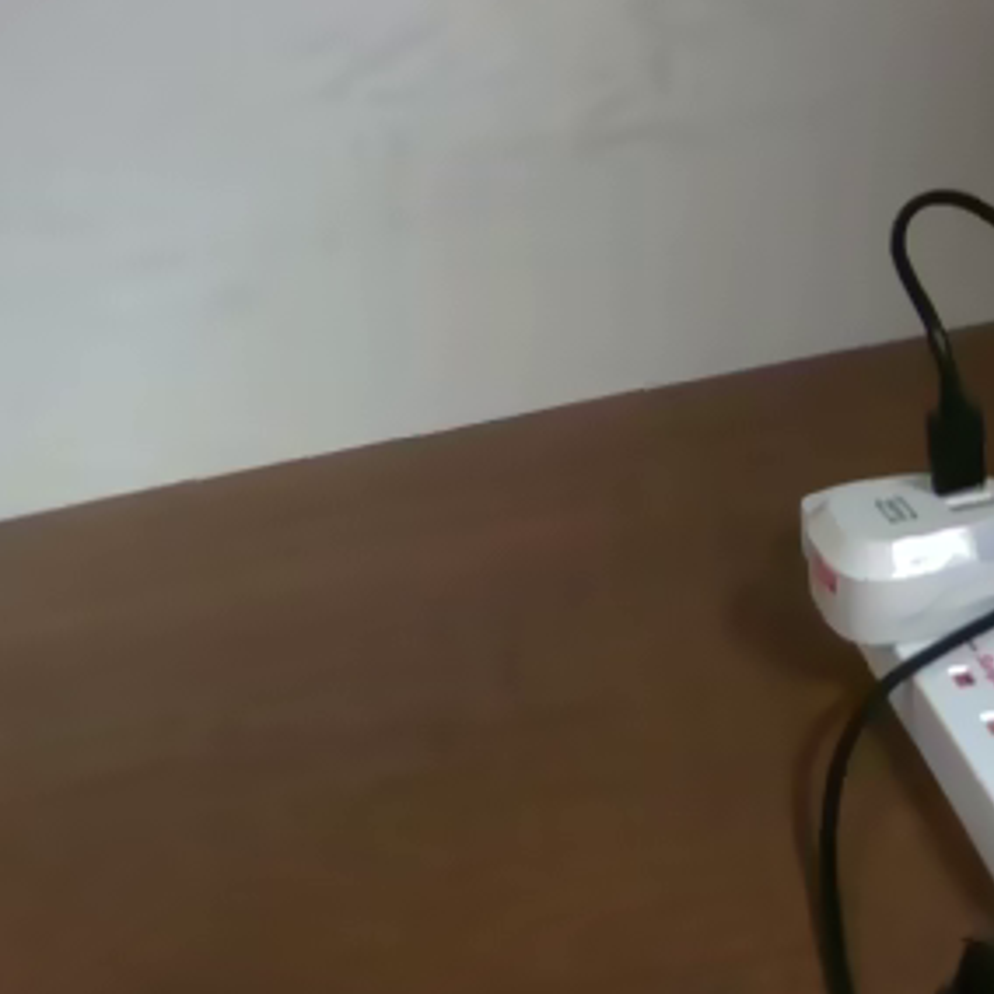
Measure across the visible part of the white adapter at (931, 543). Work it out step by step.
Physical size ~ 5.0 cm
Opposite edges: (922, 476), (944, 632)
Apparent size = sqrt((944 - 922)**2 + (632 - 476)**2) = 158 px
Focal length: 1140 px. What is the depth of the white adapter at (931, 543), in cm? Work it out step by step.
Distance = focal length * physical size / apparent size = 1140 * 5.0 / 158 = 36.1 cm
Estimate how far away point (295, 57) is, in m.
0.532
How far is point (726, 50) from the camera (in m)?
0.533
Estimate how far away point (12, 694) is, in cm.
47.8
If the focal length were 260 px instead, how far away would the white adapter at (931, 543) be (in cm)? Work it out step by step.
Distance = focal length * physical size / apparent size = 260 * 5.0 / 158 = 8.2 cm
